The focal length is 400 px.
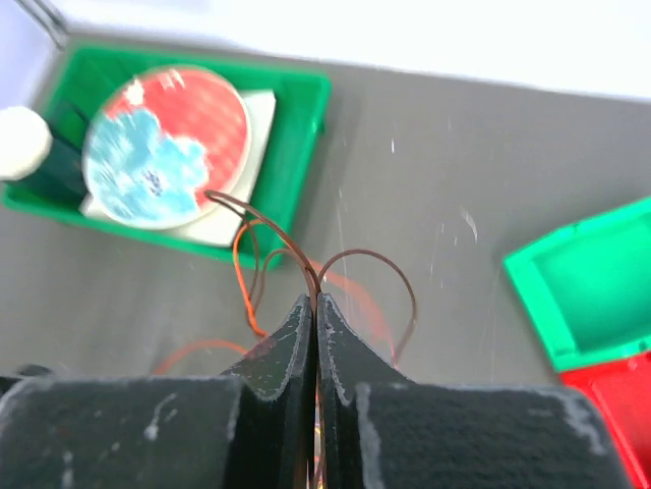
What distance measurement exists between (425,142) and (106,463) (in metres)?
0.515

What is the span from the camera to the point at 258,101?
520 millimetres

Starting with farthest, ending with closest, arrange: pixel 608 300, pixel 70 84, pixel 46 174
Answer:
pixel 70 84 > pixel 46 174 > pixel 608 300

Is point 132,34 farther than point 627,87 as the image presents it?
Yes

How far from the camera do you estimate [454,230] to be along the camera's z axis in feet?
1.523

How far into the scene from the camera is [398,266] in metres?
0.461

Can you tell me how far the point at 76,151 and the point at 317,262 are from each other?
33.0cm

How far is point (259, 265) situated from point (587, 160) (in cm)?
40.8

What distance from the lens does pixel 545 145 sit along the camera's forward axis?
0.479 m

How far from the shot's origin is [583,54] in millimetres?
479

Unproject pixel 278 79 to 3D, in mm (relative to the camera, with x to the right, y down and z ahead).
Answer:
(-59, -210, 497)

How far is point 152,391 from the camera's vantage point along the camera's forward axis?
3.3cm

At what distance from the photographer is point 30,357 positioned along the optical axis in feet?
1.605

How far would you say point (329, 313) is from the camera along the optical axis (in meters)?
0.119

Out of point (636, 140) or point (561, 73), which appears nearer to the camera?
point (636, 140)

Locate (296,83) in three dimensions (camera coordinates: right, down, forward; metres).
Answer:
(-0.036, -0.203, 0.491)

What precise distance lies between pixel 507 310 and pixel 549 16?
334mm
